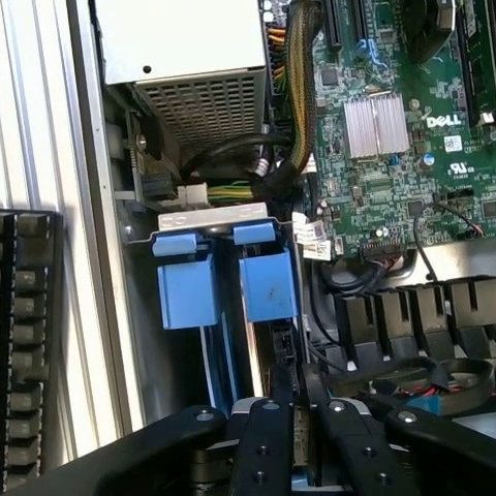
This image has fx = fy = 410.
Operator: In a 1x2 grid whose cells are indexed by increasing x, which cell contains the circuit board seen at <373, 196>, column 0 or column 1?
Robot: column 1
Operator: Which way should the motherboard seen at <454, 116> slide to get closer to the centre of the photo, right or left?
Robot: left
